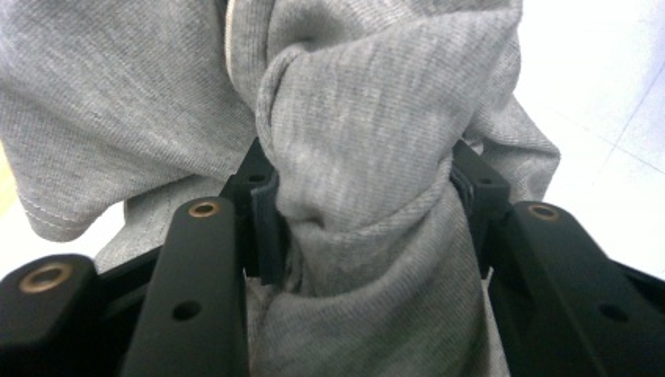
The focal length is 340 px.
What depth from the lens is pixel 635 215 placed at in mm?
265

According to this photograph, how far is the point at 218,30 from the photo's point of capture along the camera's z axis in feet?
0.314

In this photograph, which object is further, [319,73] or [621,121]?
[621,121]

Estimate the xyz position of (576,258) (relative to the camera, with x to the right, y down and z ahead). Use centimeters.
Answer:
(4.7, 1.3, 6.4)

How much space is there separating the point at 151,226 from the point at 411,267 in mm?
88

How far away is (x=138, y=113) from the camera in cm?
9.6

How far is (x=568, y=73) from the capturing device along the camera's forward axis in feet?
0.923

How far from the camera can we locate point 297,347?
0.077 meters

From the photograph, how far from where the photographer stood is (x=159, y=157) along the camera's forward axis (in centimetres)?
10.1

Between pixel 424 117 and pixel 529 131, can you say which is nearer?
pixel 424 117

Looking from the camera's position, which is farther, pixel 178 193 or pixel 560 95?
pixel 560 95

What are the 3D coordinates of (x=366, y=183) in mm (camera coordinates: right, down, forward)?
(7, -1, 73)

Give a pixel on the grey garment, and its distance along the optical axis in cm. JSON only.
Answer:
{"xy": [369, 157], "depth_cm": 7.3}

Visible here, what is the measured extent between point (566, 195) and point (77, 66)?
0.313m

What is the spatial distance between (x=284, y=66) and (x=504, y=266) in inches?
2.79

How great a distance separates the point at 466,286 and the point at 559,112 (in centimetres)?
26.4

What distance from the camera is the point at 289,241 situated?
3.44 inches

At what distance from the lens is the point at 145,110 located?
0.096m
